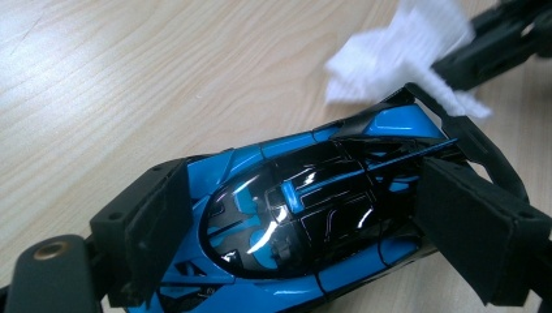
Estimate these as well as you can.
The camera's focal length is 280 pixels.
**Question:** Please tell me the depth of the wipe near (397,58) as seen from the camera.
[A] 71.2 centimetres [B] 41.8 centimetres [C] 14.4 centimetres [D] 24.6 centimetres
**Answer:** C

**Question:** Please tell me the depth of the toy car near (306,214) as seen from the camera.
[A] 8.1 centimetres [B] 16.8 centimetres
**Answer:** A

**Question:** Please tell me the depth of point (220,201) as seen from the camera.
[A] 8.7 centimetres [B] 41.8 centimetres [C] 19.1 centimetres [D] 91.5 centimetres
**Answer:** A

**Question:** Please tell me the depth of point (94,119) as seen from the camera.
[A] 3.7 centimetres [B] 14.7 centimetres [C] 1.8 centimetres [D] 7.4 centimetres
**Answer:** B

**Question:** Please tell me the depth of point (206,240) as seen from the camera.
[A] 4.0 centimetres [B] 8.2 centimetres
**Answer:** B

